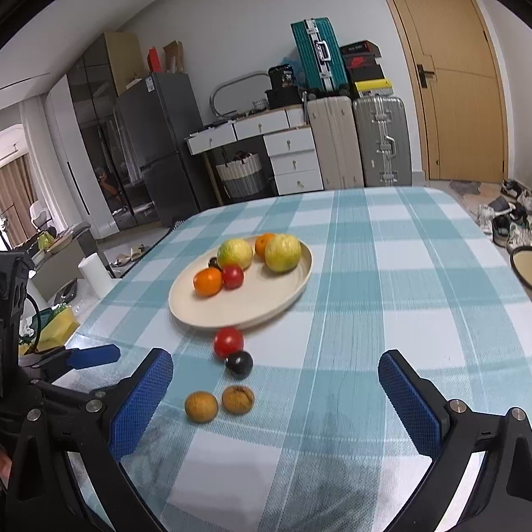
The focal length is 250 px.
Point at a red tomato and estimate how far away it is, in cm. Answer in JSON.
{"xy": [228, 342], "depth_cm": 22.6}
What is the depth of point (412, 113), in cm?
147.3
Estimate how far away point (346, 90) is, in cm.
124.9
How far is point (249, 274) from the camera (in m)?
0.35
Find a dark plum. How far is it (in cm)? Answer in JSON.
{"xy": [239, 364], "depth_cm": 20.7}
